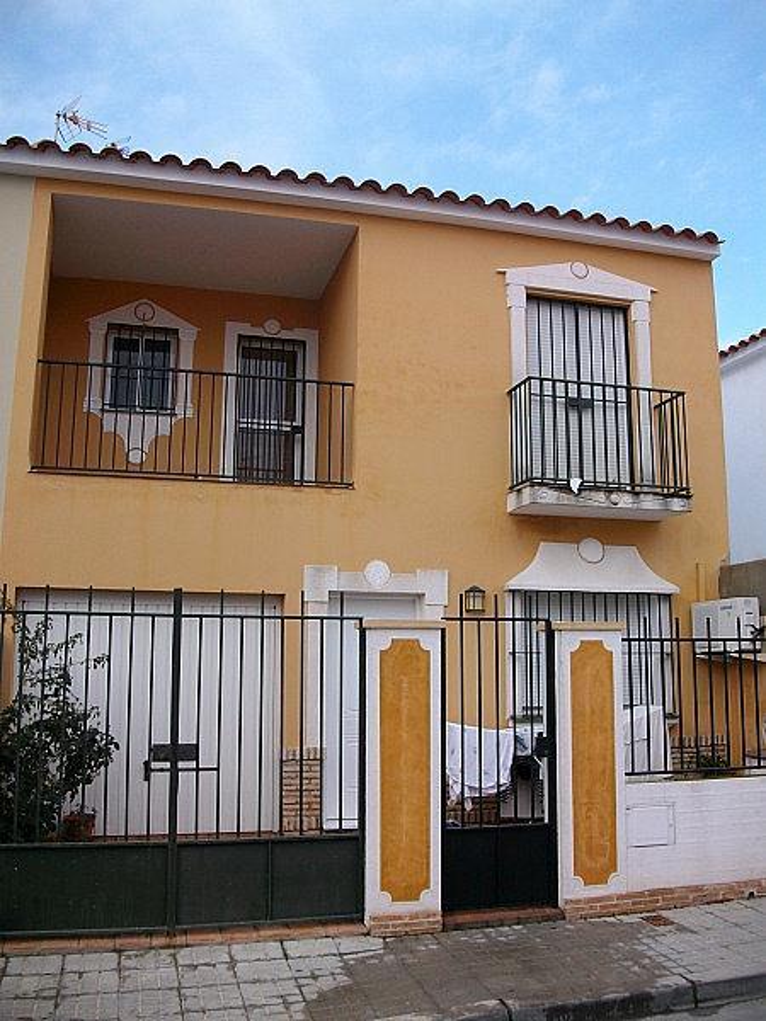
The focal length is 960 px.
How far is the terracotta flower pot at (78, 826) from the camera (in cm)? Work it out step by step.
Edge pixels: (61, 826), (95, 826)
Real size ~ 27.4 cm
Apparent size = 95 - 61 = 34 px
Depth = focal length * real size / apparent size = 960 * 27.4 / 34 = 773.6 cm
